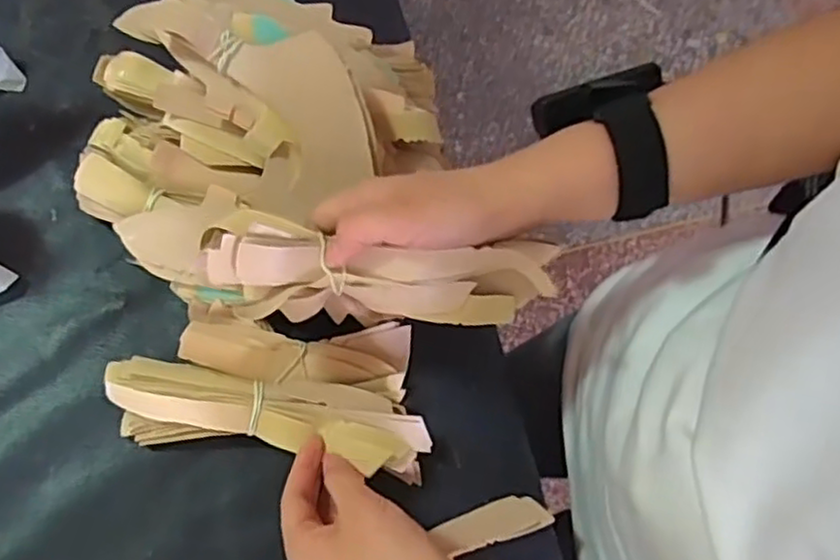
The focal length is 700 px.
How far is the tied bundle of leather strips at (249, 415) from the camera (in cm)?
43.9
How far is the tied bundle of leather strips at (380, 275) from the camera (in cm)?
38.5
